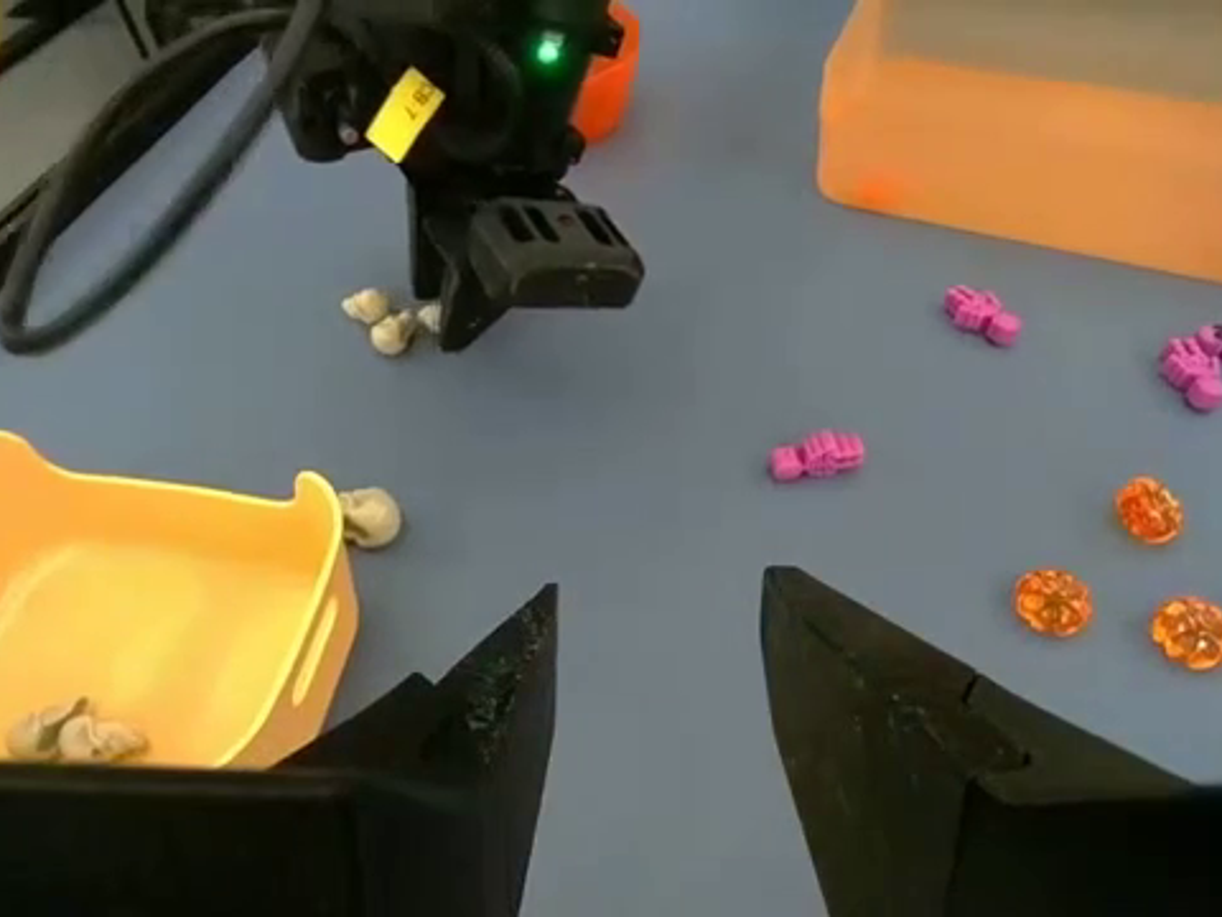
Query: Which thirds line would the translucent orange pumpkin bead at pixel (1052, 594) have to cross the centre of the frame to reach: left or right?
Result: Left
Query: Would the translucent orange pumpkin bead at pixel (1052, 594) sit on the left once the photo is rotated through 180 degrees?
Result: Yes
